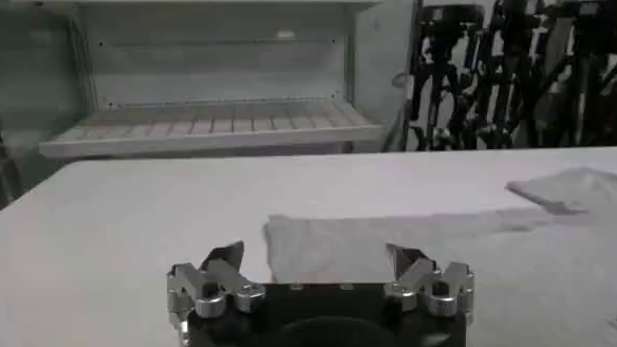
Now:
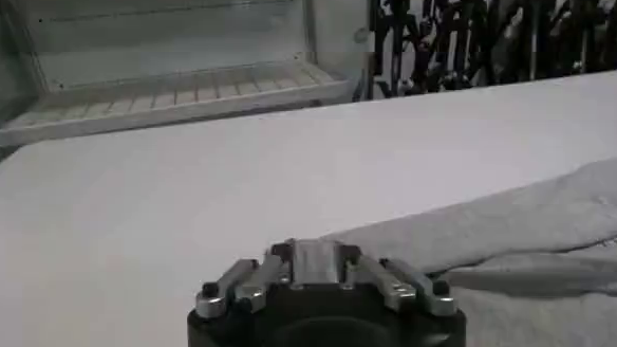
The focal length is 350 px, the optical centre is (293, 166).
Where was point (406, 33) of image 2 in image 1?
[445, 83]
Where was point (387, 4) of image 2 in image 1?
[428, 53]
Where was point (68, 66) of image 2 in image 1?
[118, 86]
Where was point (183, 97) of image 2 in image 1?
[219, 127]
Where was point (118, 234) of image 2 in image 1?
[143, 268]
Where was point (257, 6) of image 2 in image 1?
[300, 45]
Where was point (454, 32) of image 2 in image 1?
[496, 85]
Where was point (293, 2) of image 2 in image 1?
[334, 44]
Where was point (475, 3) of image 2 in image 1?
[520, 58]
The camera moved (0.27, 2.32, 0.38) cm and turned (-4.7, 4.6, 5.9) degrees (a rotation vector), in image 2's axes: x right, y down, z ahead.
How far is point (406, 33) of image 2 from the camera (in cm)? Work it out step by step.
In image 1: (445, 83)
Lens distortion: small
Corrected for the turn = (445, 83) rotated by (4.7, -4.6, -5.9) degrees = (405, 41)
Shift in y = 41 - 33 = 8 px, too small to triangulate
Estimated depth ~ 109.2 cm
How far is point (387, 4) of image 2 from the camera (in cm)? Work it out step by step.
In image 1: (428, 53)
Lens distortion: small
Corrected for the turn = (428, 53) rotated by (4.7, -4.6, -5.9) degrees = (387, 12)
Shift in y = 12 - 4 = 8 px, too small to triangulate
Estimated depth ~ 112.9 cm
